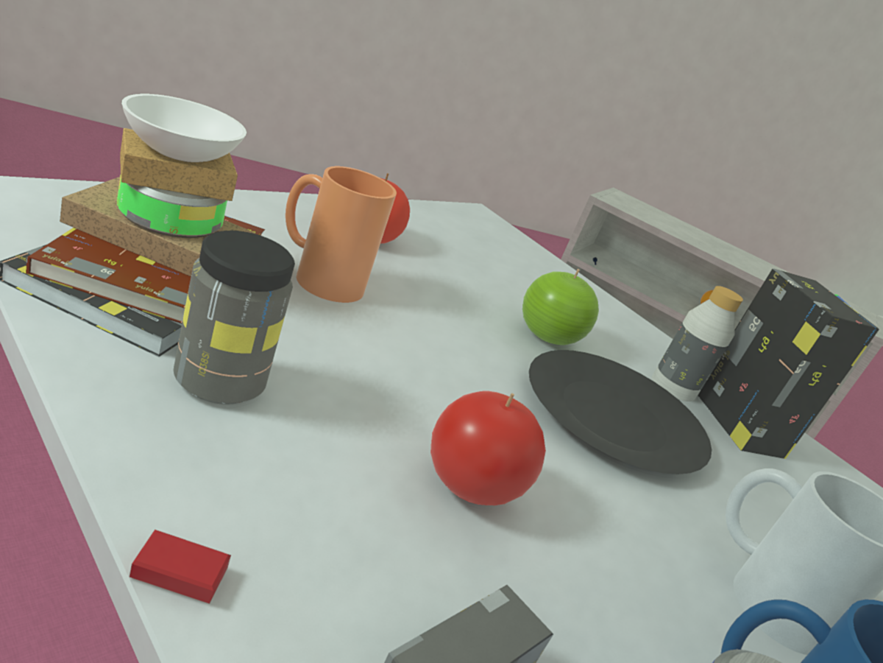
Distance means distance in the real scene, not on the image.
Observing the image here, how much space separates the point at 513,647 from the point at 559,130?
3.564m

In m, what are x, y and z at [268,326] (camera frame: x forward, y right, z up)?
(0.487, -0.117, 0.003)

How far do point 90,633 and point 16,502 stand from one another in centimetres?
33.2

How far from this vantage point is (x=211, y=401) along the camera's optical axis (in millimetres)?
505

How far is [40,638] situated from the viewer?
1162mm

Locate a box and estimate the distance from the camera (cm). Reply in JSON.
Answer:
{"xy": [784, 363], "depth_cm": 68.5}

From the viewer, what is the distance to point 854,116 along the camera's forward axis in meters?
4.024

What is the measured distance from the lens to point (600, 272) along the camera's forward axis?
171.5cm

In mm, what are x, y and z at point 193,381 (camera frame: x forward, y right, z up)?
(495, -172, -34)

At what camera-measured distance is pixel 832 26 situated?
370.4 cm

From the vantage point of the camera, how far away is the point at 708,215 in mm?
4160

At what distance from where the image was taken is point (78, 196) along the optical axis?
0.585 metres

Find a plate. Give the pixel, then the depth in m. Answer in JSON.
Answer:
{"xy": [619, 412], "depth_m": 0.691}

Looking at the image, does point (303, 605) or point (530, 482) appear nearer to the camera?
point (303, 605)

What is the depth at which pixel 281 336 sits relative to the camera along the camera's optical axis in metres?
0.612

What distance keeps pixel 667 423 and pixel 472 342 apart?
0.206 metres

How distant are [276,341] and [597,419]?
31.5 cm

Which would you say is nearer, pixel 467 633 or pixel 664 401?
pixel 467 633

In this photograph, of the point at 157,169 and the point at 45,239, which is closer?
the point at 157,169
